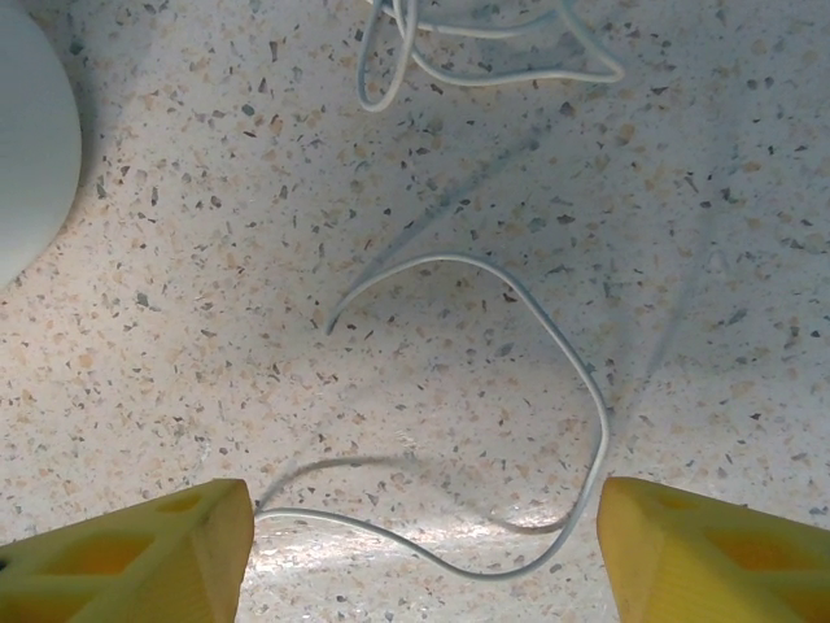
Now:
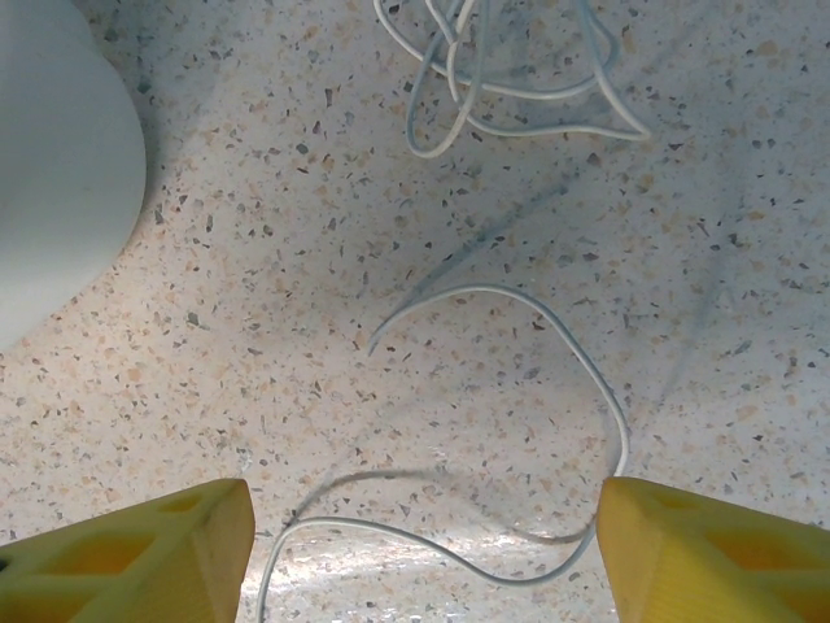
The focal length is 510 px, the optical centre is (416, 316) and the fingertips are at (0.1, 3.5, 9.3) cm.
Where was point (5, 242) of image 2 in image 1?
out of view
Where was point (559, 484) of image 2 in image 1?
[537, 470]
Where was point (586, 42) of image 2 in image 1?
out of view
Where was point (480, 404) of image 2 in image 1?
[449, 384]
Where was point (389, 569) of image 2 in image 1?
[359, 561]
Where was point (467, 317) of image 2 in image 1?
[432, 290]
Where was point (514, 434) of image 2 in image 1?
[486, 416]
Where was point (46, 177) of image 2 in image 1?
out of view
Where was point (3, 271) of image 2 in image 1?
out of view
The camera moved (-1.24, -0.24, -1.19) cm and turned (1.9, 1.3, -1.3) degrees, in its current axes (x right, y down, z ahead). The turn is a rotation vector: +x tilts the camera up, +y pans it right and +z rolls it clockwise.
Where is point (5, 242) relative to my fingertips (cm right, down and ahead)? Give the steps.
In image 1: out of view, so can't triangulate
Depth ≈ 9.7 cm
Right of the camera = (x - centre x) × depth / focal length = (5 - 416) × 9.7 / 510 = -7.8 cm
Down from the camera = (y - centre y) × depth / focal length = (242 - 316) × 9.7 / 510 = -1.4 cm
Offset = (right, down, depth) - fingertips = (-7.8, -1.4, 9.7) - (0.1, 3.5, 9.3) = (-7.9, -4.9, 0.4) cm
Between the fingers? no
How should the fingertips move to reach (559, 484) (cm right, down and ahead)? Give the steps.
In image 1: (537, 470)
Lens distortion: small
Corrected for the turn = (537, 470) rotated by (-1.9, -1.3, 1.3) degrees = (522, 490)
Parallax in x = 522 - 559 = -37 px
Pixels from centre = 522 - 416 = 106 px
Depth = (focal length × move right - pixels from centre × move ahead) / parallax = (510 × (-1.24) - 106 × (-1.19)) / (-37) = (-632.4 - (-126.14)) / (-37) = -506.26 / (-37) = 13.7 cm
Right of the camera = (x - centre x) × depth / focal length = (559 - 416) × 13.7 / 510 = 3.8 cm
Down from the camera = (y - centre y) × depth / focal length = (484 - 316) × 13.7 / 510 = 4.5 cm
Offset = (right, down, depth) - fingertips = (3.8, 4.5, 13.7) - (0.1, 3.5, 9.3) = (3.7, 1.0, 4.4) cm
Between the fingers? no
